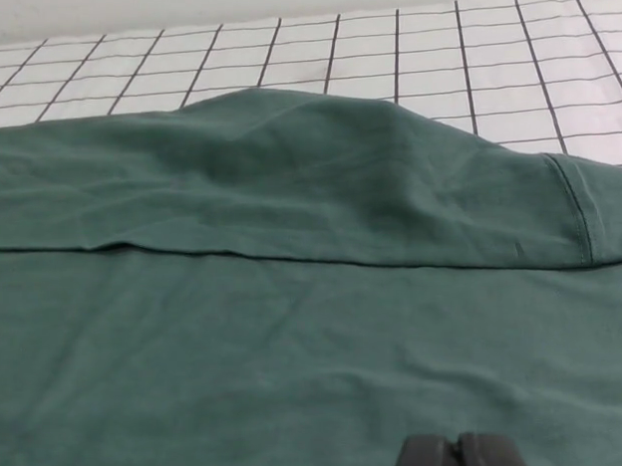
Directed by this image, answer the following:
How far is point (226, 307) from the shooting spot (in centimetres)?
42.2

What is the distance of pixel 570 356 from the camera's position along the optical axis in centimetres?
35.5

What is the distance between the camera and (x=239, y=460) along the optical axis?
1.104ft

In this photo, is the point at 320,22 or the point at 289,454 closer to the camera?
the point at 289,454

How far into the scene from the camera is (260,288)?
0.431 meters

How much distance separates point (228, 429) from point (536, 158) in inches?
8.32

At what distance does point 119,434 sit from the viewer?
1.183 feet

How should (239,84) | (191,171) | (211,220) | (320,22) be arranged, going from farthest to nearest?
(320,22) > (239,84) > (191,171) > (211,220)

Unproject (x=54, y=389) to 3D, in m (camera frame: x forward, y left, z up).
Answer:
(0.390, 0.105, -0.065)

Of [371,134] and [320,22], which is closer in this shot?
[371,134]

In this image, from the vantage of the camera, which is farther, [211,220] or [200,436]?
[211,220]

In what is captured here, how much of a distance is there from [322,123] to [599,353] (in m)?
0.221

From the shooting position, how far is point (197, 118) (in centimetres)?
56.3

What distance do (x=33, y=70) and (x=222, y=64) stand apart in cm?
14.8

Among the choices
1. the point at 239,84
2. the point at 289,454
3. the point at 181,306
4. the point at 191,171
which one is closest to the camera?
the point at 289,454

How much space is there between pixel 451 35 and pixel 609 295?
1.126 ft

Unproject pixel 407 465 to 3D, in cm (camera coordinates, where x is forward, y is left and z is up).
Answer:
(10.4, -1.1, -2.7)

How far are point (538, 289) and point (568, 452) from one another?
0.104 m

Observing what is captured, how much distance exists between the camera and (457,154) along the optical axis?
475 millimetres

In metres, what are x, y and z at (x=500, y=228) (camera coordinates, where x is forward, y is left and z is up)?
(0.431, -0.092, 0.002)

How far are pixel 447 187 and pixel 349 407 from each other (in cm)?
15.1

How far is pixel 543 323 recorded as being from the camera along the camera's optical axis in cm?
37.6

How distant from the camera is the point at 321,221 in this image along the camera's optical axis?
470 millimetres
